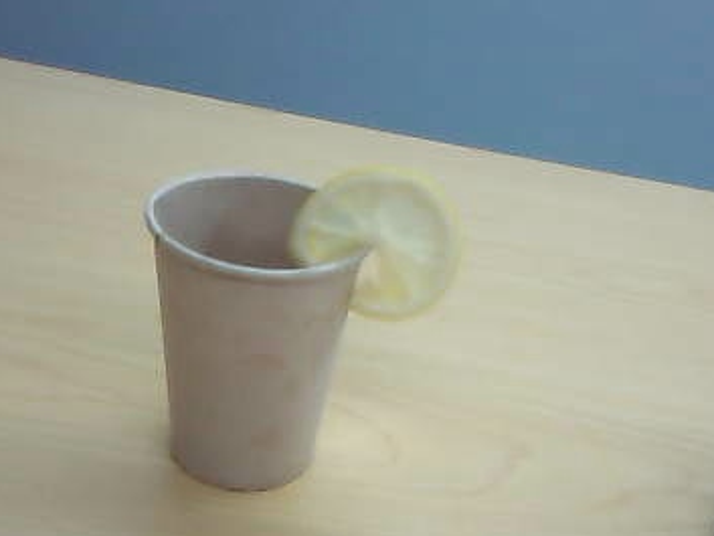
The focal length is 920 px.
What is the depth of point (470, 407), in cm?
39.8
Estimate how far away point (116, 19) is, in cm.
66.5
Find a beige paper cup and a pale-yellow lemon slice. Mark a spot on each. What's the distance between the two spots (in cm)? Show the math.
Beige paper cup: pixel (243, 334), depth ≈ 28.4 cm
Pale-yellow lemon slice: pixel (377, 237), depth ≈ 29.0 cm
Difference across the image ≈ 5.2 cm
Depth difference = 29.0 − 28.4 = 0.6 cm
Straight-line distance = √(difference across the image² + depth difference²) = √(5.2² + 0.6²) = 5.2 cm
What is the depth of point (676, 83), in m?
0.664
